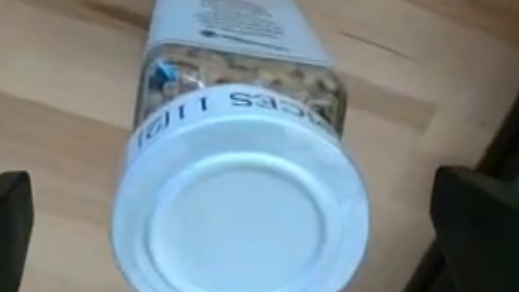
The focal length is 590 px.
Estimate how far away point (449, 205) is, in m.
0.12
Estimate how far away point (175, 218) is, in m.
0.10
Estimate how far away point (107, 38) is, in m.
0.20
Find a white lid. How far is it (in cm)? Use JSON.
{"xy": [238, 223], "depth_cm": 9.9}
